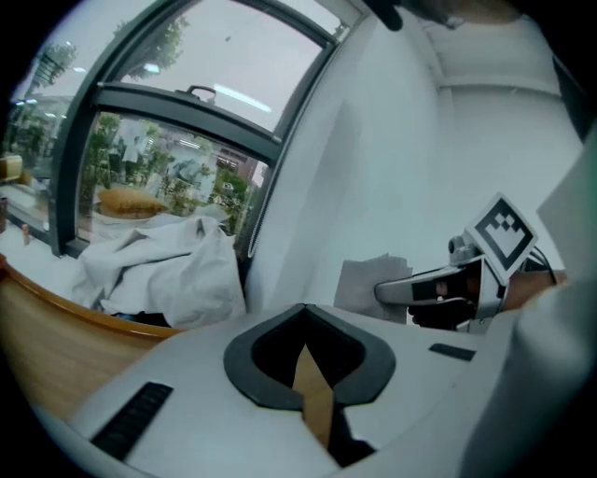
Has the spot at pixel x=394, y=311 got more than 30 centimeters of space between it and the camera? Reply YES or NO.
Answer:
NO
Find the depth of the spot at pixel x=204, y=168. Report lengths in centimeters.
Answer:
45.3 centimeters
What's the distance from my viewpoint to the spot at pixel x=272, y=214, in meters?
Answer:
0.465 meters
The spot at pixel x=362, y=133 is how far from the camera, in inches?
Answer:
13.7 inches
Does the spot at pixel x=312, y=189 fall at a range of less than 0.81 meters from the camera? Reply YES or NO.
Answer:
YES
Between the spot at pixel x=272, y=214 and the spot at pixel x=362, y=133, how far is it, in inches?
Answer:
15.0 inches
